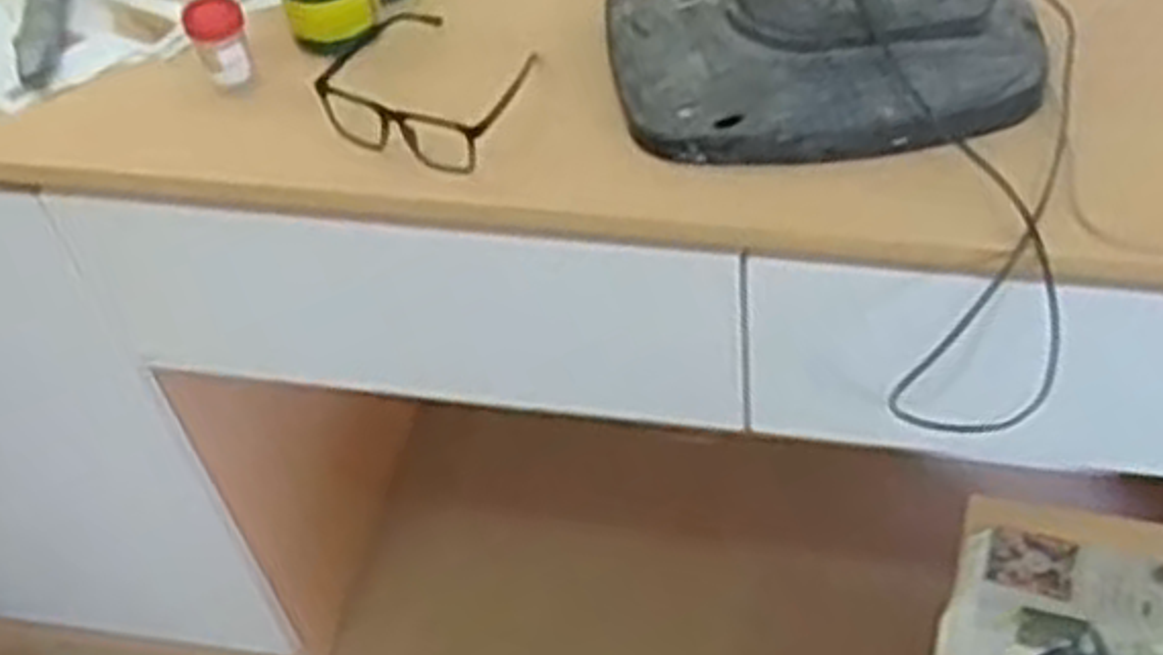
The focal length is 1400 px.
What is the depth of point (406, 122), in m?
1.00
